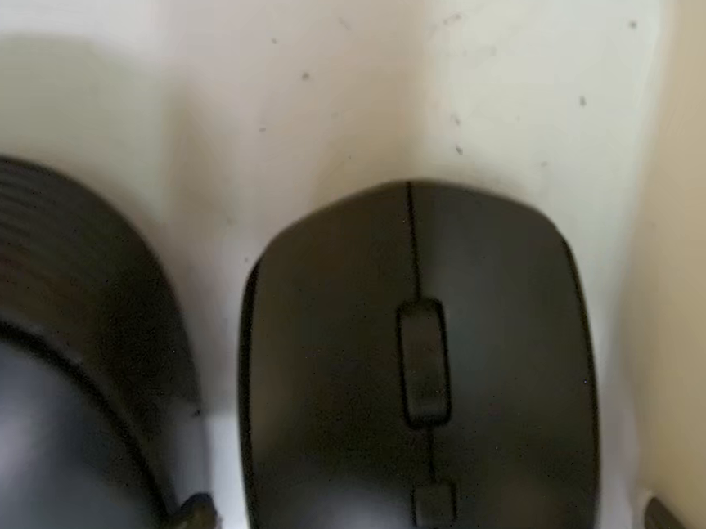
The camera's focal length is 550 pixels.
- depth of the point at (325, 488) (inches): 3.4
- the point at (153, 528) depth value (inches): 3.9
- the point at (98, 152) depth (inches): 4.0
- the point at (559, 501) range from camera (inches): 3.4
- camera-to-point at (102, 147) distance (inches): 4.0
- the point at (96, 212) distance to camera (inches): 3.9
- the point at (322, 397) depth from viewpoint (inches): 3.4
